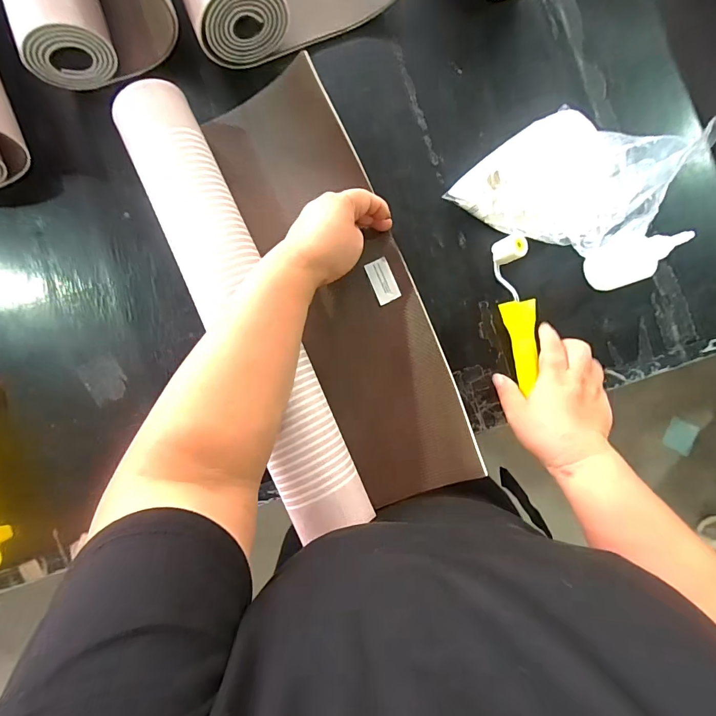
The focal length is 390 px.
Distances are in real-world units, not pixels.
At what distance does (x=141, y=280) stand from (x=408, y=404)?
1.088 feet

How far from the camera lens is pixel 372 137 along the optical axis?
1.470 feet

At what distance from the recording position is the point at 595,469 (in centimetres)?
33.9

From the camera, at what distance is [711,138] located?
1.200 ft

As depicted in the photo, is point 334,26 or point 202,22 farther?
point 334,26

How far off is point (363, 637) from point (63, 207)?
1.696 feet

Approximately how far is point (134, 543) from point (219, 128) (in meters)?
0.41

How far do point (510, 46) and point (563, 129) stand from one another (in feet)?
0.46

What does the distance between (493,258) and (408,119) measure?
19.3cm

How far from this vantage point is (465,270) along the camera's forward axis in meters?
0.45

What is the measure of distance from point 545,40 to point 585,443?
0.48 metres

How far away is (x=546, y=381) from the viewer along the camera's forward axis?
38.3cm

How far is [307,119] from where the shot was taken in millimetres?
432

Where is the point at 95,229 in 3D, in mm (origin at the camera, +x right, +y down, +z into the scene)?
(-298, -146, 442)

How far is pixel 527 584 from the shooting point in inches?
7.94

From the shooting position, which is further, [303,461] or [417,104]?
[417,104]

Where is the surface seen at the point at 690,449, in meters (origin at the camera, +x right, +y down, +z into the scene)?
(1.149, 0.316, 1.346)

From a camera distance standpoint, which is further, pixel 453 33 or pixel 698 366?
pixel 698 366

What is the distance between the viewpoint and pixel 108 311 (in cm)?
44.1

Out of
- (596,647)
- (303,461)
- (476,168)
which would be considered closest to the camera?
(596,647)

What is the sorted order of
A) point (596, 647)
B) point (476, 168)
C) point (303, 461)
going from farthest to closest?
1. point (476, 168)
2. point (303, 461)
3. point (596, 647)

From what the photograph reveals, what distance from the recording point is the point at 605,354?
45.1 cm

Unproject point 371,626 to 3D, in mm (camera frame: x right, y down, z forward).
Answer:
(6, 128, 186)
